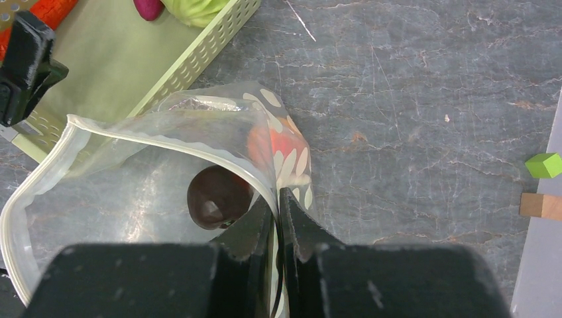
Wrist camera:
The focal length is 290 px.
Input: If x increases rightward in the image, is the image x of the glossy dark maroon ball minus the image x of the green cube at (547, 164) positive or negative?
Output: Negative
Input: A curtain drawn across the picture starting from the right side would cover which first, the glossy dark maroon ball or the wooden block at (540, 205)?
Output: The wooden block
